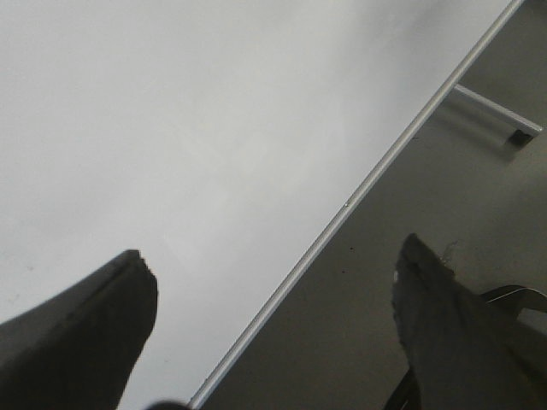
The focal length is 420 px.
[request] Has pixel (332,261) got more than 200 centimeters of space between it and the camera? True or false?
[reply] False.
[request] depth of pixel (520,377)
In cm, please.
[reply] 6.5 centimeters.
[request] Compute the depth of pixel (441,226) in camera coordinates. In cm, please.
[reply] 114.3 centimeters.
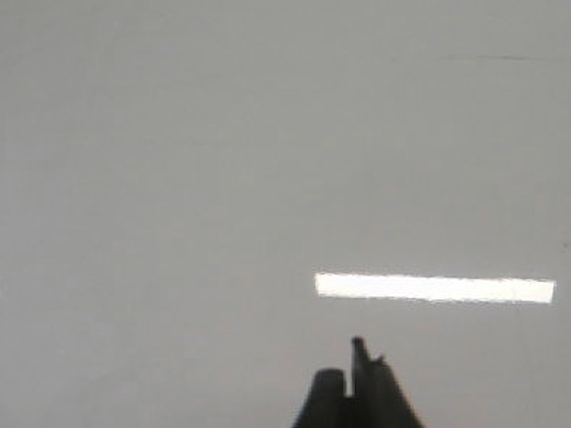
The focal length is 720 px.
[request] Has pixel (357,139) got more than 70 centimeters of space between it and the camera? True or false?
[reply] False.
[request] depth of pixel (51,101)
In cm, please.
[reply] 40.3 centimeters.
[request] Compute the depth of pixel (73,189) in camera coordinates. In cm, please.
[reply] 39.1 centimeters.
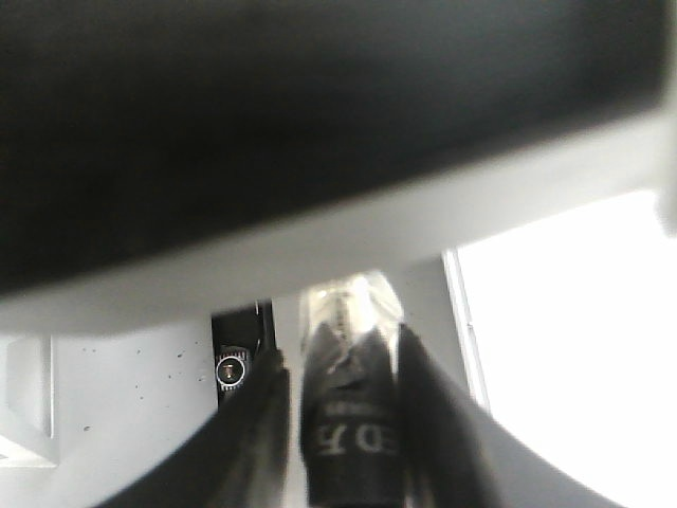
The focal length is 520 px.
[request] Has pixel (654,366) got more than 40 centimeters of space between it and the camera? True or false?
[reply] False.
[request] depth of pixel (450,58)
In cm, please.
[reply] 7.4 centimeters.
[request] Compute the depth of pixel (66,97) in camera coordinates. In cm, please.
[reply] 8.4 centimeters.
